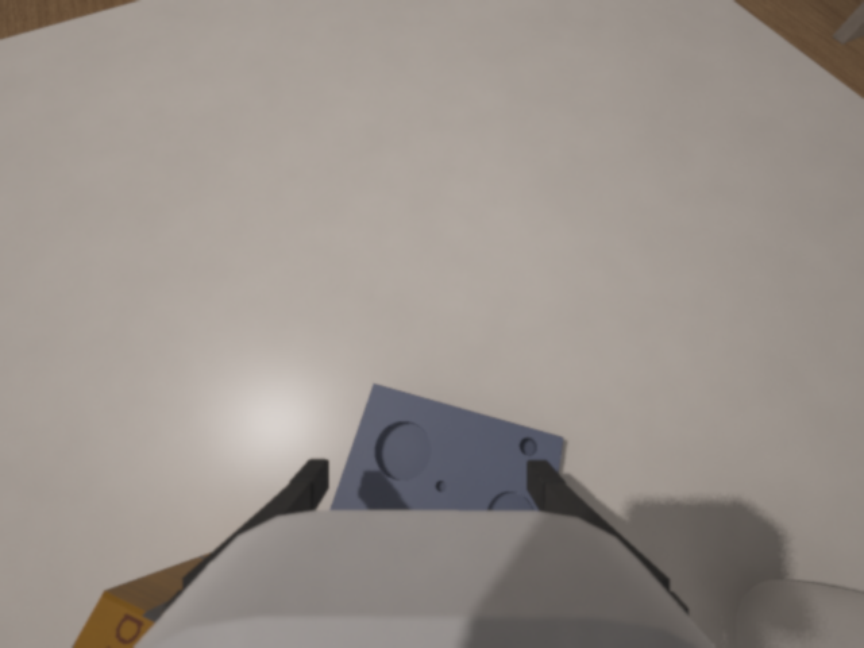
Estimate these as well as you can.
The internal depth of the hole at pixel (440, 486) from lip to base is 5 millimetres.
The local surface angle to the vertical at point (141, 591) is 0 degrees.
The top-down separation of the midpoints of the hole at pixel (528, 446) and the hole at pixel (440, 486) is 50 millimetres.
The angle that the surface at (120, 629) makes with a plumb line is 90 degrees.
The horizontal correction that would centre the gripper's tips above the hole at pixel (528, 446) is 54 millimetres.
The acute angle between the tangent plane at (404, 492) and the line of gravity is 90 degrees.
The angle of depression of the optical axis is 68 degrees.
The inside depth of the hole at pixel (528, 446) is 8 millimetres.
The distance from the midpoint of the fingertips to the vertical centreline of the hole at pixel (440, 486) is 8 millimetres.
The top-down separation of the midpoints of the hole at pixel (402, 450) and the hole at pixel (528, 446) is 66 millimetres.
